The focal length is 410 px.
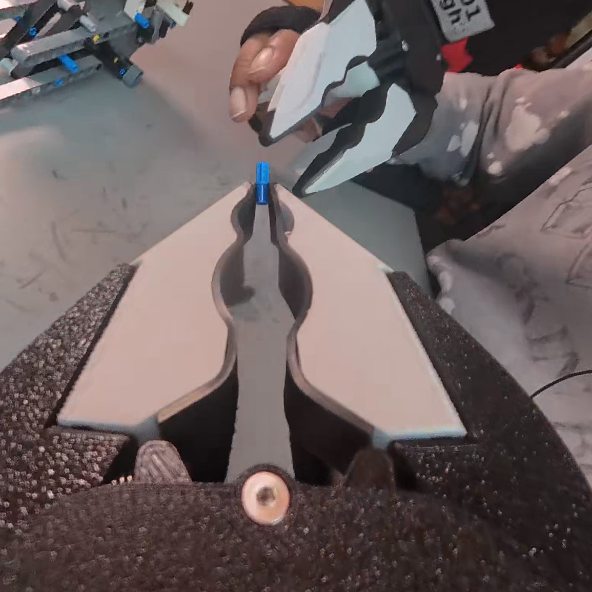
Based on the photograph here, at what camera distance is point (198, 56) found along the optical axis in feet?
1.14

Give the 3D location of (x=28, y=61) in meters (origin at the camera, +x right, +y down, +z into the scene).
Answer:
(-0.138, -0.121, 0.183)

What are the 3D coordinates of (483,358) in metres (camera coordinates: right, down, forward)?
(0.033, 0.010, 0.081)

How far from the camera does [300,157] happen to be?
0.22 meters

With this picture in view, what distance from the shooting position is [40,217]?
0.618 ft

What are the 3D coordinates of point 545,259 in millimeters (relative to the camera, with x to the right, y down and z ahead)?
(165, -30, 293)

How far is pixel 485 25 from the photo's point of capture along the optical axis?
216 millimetres

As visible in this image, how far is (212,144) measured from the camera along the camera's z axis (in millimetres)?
296

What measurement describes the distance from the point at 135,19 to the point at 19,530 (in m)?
0.28

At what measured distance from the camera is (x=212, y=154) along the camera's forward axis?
0.952ft

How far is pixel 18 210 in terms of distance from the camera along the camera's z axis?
0.18 metres

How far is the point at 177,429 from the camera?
6.9 centimetres

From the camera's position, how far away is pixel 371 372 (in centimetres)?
7.7

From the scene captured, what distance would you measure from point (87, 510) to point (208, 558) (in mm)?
16
